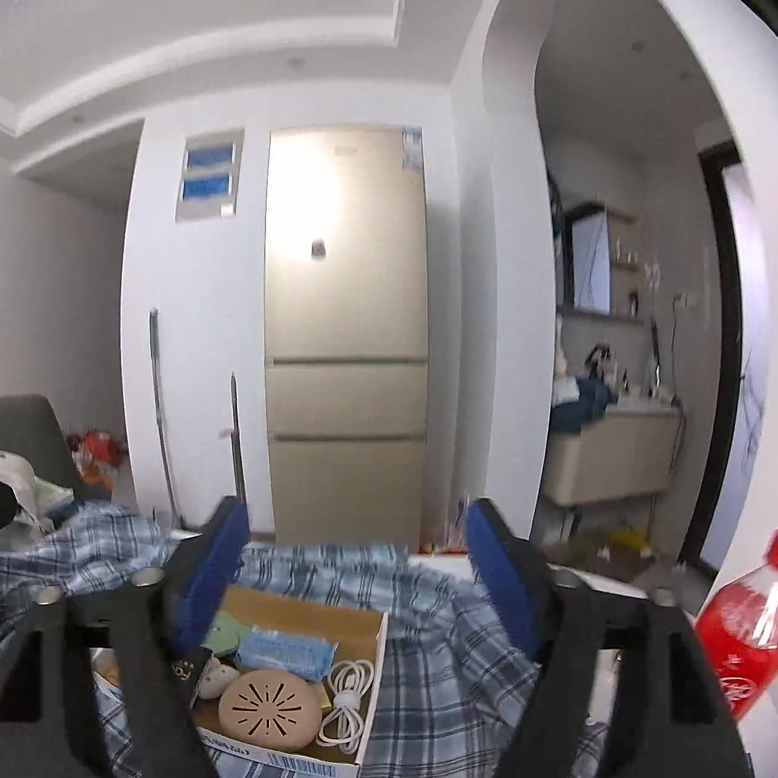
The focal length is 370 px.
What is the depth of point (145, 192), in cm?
151.0
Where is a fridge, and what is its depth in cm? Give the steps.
Pixel: (346, 299)
Edge pixels: (265, 337), (428, 337)
Span in pixels = 428 − 265 = 163 px
Actual span ≈ 51.5 cm
Depth = focal length × actual span / span in pixels = 370 × 51.5 / 163 = 116.9 cm
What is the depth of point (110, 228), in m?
2.781
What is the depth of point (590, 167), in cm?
144.9
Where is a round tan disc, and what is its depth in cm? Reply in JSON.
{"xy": [268, 709], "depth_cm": 21.0}
